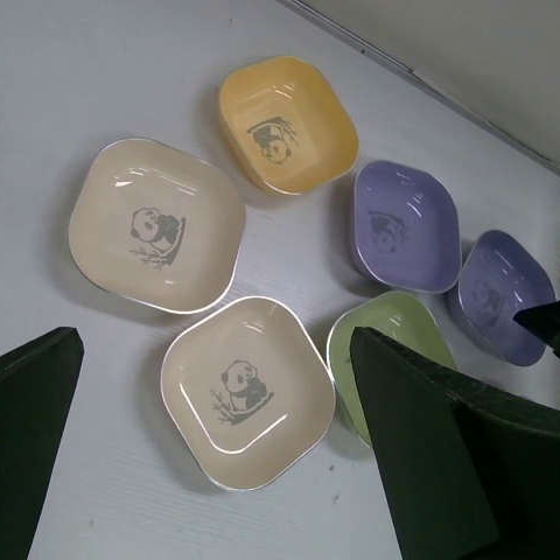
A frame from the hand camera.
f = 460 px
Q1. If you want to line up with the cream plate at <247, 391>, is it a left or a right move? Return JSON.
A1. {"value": "right"}

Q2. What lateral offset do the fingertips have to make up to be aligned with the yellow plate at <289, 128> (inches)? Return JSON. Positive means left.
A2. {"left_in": -2.8}

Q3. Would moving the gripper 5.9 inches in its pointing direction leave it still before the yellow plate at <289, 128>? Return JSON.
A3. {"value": true}

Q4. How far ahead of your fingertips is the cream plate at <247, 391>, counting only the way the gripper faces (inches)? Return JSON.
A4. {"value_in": 4.1}

